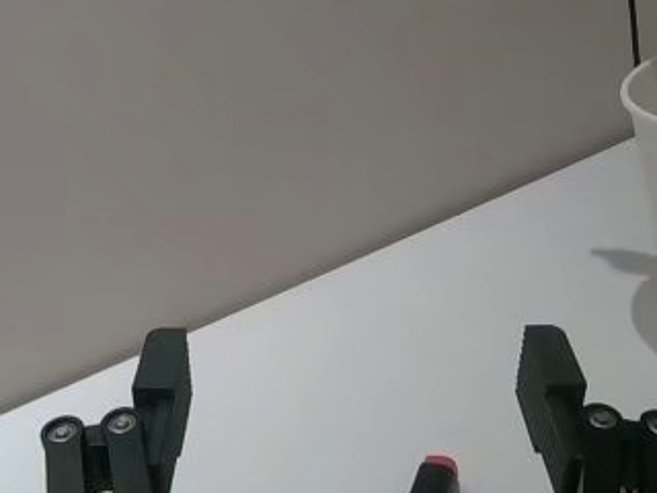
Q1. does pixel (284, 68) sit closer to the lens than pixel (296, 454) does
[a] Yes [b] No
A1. [b] No

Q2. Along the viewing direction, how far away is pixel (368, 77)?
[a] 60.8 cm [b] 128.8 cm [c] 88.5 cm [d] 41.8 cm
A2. [d] 41.8 cm

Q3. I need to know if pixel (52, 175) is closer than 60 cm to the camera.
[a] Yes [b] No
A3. [a] Yes

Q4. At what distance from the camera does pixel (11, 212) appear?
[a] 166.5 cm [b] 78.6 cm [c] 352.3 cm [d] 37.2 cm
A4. [d] 37.2 cm

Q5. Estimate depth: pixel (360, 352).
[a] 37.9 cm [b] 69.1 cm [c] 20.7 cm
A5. [a] 37.9 cm

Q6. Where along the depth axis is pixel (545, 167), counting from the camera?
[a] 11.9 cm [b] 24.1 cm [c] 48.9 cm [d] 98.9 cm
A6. [c] 48.9 cm

